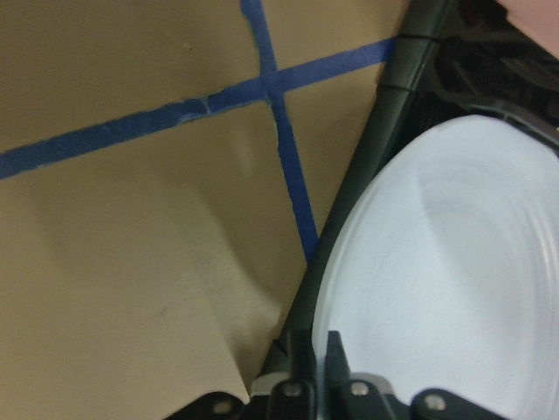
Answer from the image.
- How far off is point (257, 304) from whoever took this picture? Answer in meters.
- It's roughly 0.220 m from the lens.
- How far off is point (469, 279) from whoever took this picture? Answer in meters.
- It's roughly 0.210 m from the lens.
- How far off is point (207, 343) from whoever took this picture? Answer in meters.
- It's roughly 0.215 m from the lens.
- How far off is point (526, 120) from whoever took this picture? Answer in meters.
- It's roughly 0.201 m from the lens.
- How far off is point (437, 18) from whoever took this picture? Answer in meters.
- It's roughly 0.200 m from the lens.
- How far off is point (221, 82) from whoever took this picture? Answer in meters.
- It's roughly 0.182 m from the lens.
